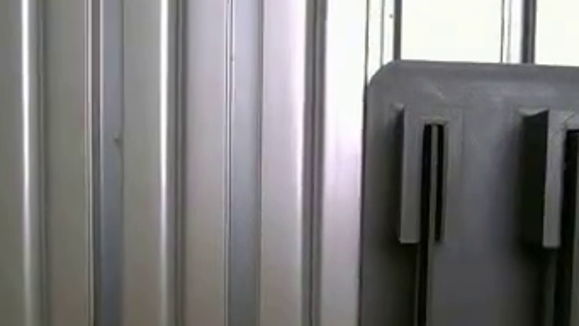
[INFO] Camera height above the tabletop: 20cm
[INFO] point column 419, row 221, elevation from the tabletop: 3cm
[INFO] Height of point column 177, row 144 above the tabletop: 0cm
